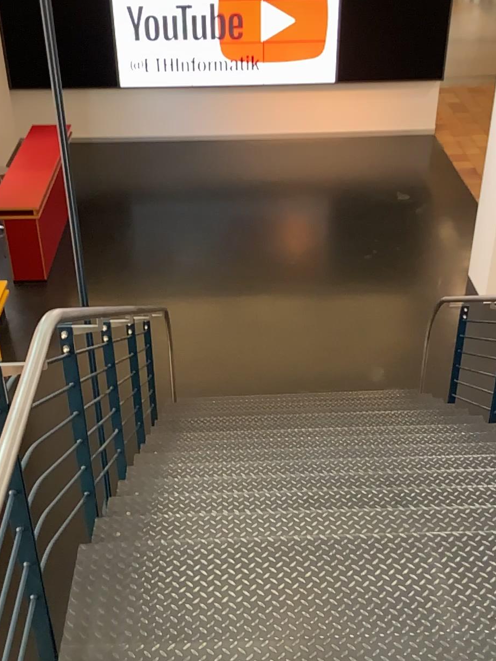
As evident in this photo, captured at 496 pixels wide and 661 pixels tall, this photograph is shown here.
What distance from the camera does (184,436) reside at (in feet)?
15.0

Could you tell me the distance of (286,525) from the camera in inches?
120

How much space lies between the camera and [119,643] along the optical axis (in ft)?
8.28

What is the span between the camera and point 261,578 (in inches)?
107

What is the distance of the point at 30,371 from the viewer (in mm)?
1897

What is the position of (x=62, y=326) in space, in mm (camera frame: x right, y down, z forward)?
(-618, -12, 2868)

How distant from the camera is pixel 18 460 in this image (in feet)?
7.88

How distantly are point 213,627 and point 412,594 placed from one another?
617mm

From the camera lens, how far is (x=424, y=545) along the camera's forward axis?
2.89 meters

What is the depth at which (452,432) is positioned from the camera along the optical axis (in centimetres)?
490

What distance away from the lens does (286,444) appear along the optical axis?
443 cm

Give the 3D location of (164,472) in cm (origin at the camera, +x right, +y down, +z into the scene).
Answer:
(-37, 62, 379)

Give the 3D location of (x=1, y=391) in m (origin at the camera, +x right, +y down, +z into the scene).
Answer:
(-0.54, 0.13, 1.89)
